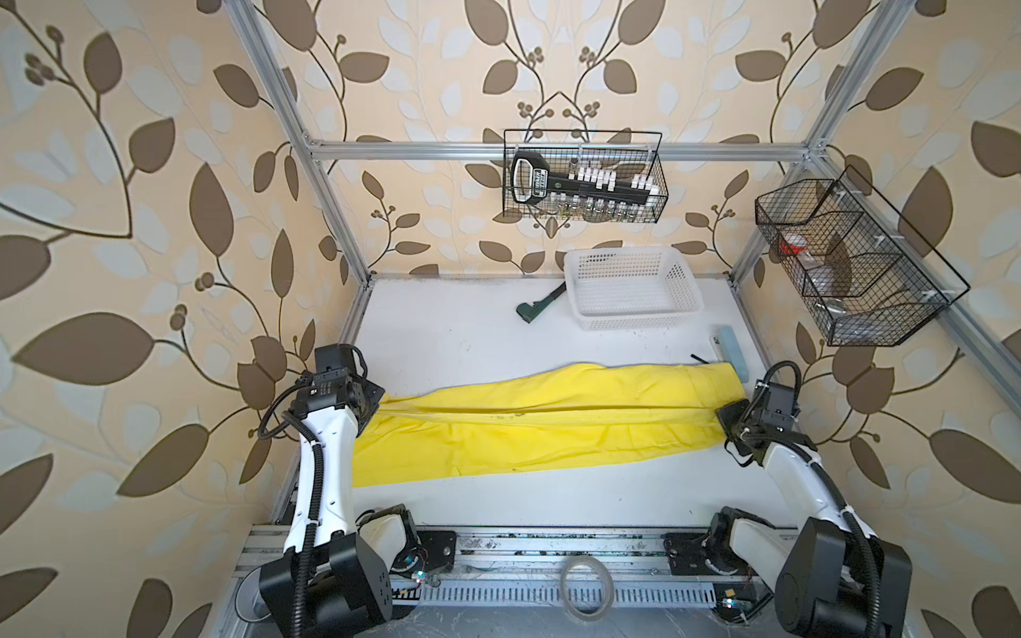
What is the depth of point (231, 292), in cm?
73.1
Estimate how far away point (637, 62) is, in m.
0.80
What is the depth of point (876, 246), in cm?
73.3
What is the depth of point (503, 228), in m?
1.13
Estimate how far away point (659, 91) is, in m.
0.85
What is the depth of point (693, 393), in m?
0.91
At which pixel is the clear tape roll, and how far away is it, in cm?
(609, 585), 68.6 cm
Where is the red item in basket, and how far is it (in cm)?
(784, 246), 83.6 cm
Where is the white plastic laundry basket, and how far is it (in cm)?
(629, 287), 120.7 cm
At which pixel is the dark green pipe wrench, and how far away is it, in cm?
(527, 311), 113.1 cm
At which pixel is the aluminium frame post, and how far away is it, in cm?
(889, 14), 71.9 cm
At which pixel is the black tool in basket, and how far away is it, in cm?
(533, 181), 86.6 cm
